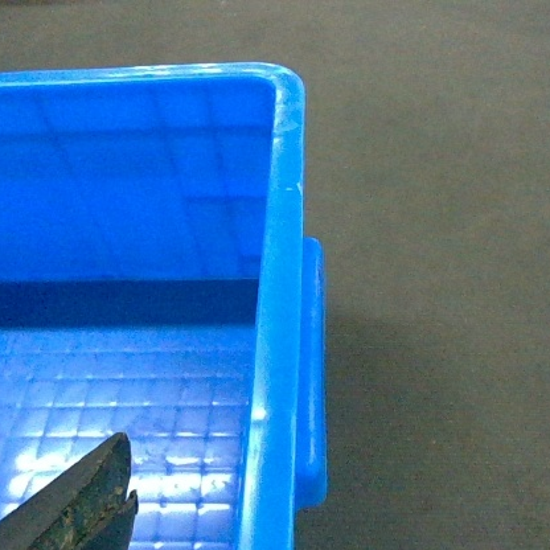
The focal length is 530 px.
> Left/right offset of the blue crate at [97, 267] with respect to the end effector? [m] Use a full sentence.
The arm's lateral step to align the jaws with the blue crate at [97, 267] is 0.168m left.
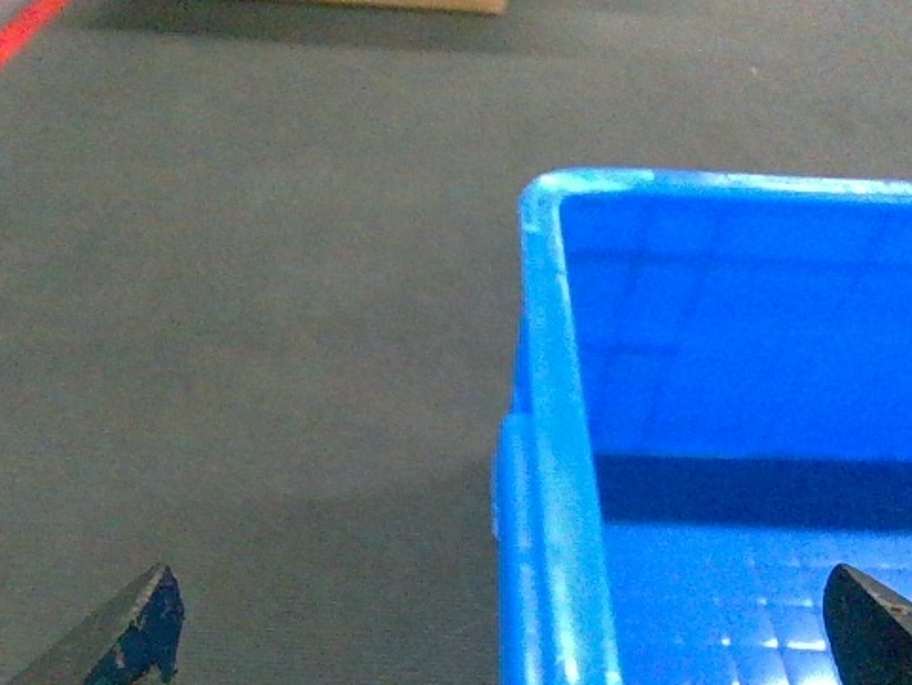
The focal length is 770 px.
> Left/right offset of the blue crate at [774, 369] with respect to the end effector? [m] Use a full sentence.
The arm's lateral step to align the jaws with the blue crate at [774, 369] is 0.148m right.
